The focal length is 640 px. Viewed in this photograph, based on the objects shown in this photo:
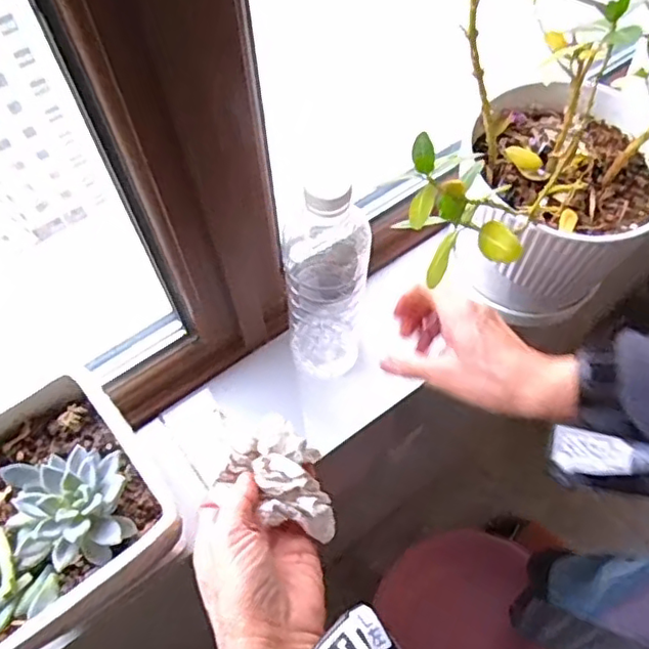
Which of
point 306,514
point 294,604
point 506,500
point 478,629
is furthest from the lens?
point 506,500

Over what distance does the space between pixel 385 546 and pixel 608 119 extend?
0.936 metres

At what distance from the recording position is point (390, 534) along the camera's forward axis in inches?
49.05

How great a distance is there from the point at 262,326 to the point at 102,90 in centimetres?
29.7

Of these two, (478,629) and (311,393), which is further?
(478,629)

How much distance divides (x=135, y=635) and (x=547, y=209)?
1.093 meters

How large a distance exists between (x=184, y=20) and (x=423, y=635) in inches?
42.38

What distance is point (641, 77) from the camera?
49.3 centimetres

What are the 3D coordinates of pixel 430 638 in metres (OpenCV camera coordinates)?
(0.184, 0.543, 1.100)

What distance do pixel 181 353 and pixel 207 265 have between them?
0.123 meters

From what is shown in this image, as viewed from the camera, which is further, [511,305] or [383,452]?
[383,452]

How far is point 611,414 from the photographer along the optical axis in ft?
1.274

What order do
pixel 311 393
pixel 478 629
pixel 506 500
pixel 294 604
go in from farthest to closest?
pixel 506 500
pixel 478 629
pixel 311 393
pixel 294 604

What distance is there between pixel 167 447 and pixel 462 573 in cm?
76.5

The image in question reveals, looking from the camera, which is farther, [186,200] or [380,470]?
[380,470]

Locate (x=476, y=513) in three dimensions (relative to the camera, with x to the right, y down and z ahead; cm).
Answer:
(29.5, 36.7, 123.1)

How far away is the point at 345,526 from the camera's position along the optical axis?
4.041 ft

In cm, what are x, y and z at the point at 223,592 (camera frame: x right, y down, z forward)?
(-5.3, 14.2, 33.9)

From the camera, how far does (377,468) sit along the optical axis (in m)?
1.218

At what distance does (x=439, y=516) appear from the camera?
1.237m

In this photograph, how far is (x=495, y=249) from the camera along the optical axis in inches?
12.24

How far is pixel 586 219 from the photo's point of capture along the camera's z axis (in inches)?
21.10

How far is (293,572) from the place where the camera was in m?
0.374
